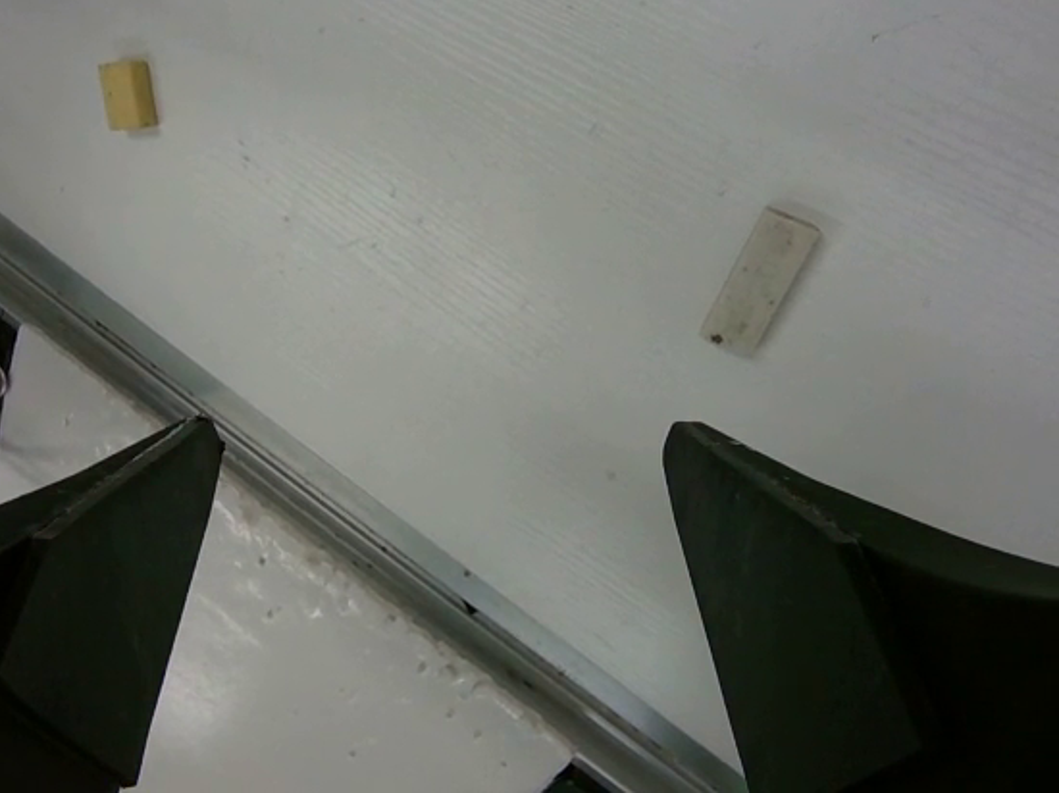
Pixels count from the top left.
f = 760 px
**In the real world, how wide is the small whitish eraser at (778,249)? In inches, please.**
0.8 in

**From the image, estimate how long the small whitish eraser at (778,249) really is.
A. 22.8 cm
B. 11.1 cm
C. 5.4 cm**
C.

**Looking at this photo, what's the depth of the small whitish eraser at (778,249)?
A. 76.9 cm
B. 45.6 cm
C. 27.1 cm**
C.

